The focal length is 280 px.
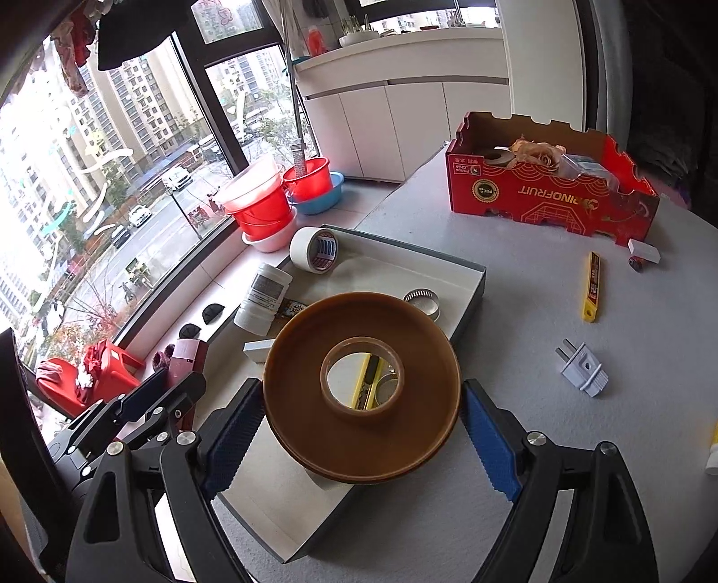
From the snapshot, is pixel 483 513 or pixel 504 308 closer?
pixel 483 513

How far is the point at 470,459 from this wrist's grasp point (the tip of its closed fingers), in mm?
114

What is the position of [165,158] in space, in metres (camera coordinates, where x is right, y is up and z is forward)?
(-1.023, 0.771, 1.015)

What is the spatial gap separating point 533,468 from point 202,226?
1657mm

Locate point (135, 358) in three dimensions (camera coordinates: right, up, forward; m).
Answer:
(-1.184, -0.274, 1.065)

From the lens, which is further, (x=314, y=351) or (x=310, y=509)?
(x=310, y=509)

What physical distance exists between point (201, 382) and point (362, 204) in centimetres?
141.4

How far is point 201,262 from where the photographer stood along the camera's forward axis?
51.05 inches

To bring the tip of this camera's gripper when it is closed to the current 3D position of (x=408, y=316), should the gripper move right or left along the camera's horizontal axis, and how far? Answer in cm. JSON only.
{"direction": "right", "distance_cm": 1.9}

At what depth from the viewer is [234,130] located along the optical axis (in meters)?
1.184

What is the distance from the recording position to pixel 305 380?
11.0cm

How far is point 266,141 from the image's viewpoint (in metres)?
1.363

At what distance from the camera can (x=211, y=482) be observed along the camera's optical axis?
0.058 meters

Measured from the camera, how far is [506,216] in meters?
0.312

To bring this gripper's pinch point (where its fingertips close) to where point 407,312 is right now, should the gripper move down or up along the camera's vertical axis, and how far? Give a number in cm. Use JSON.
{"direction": "up", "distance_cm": 3.4}

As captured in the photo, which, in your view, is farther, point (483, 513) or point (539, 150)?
point (539, 150)

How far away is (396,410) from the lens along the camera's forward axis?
0.342ft

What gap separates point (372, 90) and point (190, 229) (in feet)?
3.911

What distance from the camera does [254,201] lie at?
1135 mm

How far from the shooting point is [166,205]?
44.46 inches

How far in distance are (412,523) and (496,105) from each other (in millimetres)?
1196

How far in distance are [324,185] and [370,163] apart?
0.285 m

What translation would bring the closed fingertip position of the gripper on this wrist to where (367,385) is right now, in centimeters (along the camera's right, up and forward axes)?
(0.3, -2.7, 8.5)

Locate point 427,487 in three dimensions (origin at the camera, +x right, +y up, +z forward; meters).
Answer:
(0.046, -0.129, 0.162)

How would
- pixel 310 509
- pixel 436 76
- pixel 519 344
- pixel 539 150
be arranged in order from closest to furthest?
pixel 310 509
pixel 519 344
pixel 539 150
pixel 436 76

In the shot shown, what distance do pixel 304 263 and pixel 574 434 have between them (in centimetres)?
30.6

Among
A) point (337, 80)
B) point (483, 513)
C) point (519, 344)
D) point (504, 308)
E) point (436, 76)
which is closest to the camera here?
point (483, 513)
